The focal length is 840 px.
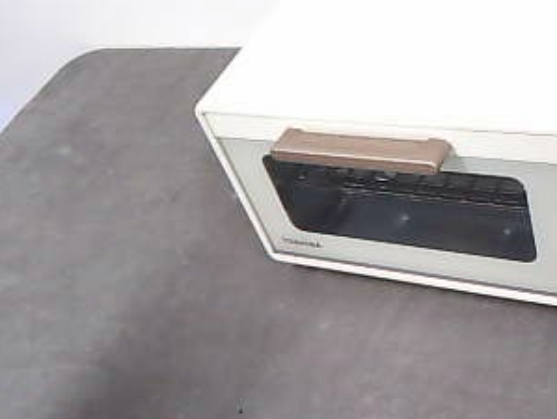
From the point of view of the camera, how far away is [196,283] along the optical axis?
82.6 centimetres

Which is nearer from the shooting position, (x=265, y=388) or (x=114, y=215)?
(x=265, y=388)

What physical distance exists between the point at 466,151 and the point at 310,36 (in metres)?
0.188

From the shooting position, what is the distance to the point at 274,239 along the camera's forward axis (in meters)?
0.760

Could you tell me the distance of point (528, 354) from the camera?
64.1 cm

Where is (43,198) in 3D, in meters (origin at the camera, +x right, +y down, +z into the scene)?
(-0.269, -0.011, 1.015)

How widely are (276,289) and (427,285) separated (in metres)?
0.145

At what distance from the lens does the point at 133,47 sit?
1223 millimetres

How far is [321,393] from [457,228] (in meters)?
0.178

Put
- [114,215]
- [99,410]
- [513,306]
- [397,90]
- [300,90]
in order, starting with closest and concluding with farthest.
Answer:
[397,90], [300,90], [513,306], [99,410], [114,215]

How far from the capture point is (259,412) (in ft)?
2.257

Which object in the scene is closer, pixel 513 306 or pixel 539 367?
pixel 539 367

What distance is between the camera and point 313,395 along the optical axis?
2.234 feet

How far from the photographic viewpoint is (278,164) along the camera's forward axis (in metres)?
0.682

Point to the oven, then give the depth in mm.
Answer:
[487, 127], 544 mm

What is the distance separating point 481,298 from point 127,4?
27.11 inches

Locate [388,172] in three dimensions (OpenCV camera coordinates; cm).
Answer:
(7.6, -2.6, 58.2)

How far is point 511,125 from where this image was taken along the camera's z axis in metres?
0.535
